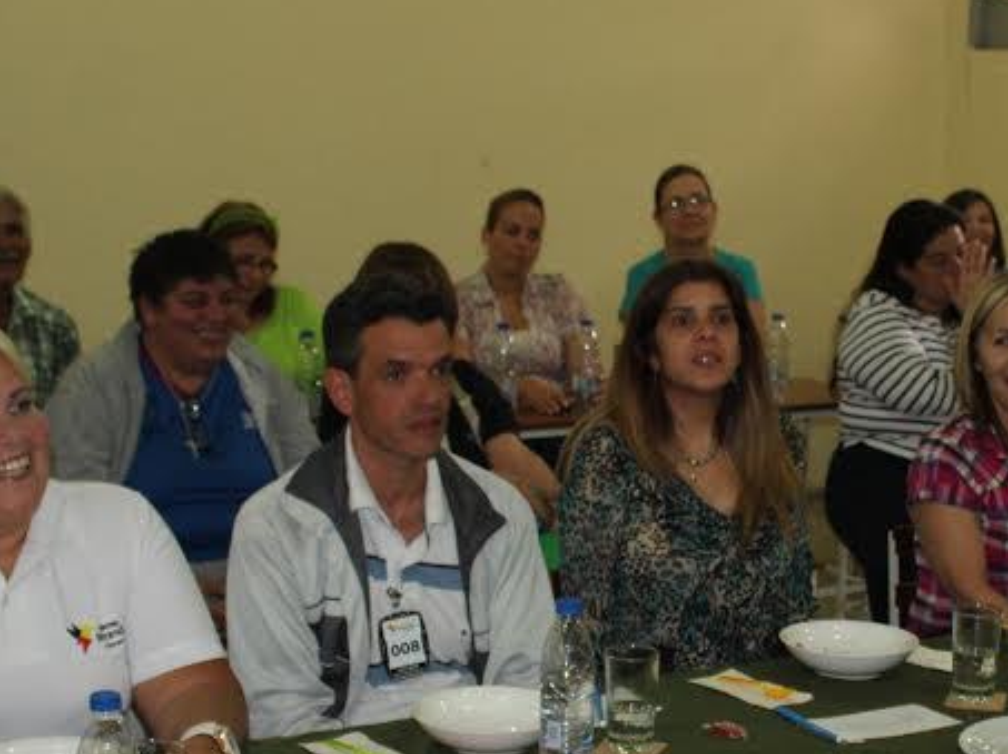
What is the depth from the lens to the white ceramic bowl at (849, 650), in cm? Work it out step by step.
Opposite edges: (782, 643), (918, 643)
Real span parallel to the image plane ≈ 21.1 cm
Span in pixels = 918 − 782 = 136 px
Focal length ≈ 1870 px
Distance = focal length × real span ÷ span in pixels = 1870 × 21.1 ÷ 136 = 290.1 cm
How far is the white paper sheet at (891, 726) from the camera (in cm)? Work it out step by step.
Opposite edges: (817, 733), (944, 713)
Real span parallel to the image plane ≈ 18.3 cm
Span in pixels = √((944 − 817)² + (733 − 713)²) = 129 px
Distance = focal length × real span ÷ span in pixels = 1870 × 18.3 ÷ 129 = 265.3 cm
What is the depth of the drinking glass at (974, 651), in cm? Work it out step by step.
Opposite edges: (982, 606), (976, 709)
Real span parallel to the image plane ≈ 15.5 cm
Span in pixels = √((982 − 976)² + (709 − 606)²) = 103 px
Distance = focal length × real span ÷ span in pixels = 1870 × 15.5 ÷ 103 = 281.4 cm
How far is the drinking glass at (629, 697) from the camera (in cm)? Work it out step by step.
Opposite edges: (632, 645), (632, 749)
Real span parallel to the image plane ≈ 13.8 cm
Span in pixels = 749 − 645 = 104 px
Distance = focal length × real span ÷ span in pixels = 1870 × 13.8 ÷ 104 = 248.1 cm
